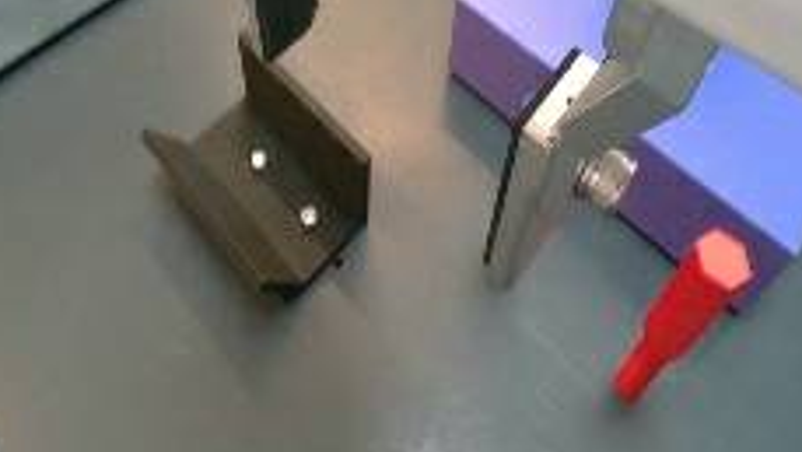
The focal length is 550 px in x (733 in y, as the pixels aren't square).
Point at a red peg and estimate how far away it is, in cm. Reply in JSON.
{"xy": [719, 264], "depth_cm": 22.7}
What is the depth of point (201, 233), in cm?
35.5
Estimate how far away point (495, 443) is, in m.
0.30
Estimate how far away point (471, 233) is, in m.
0.35
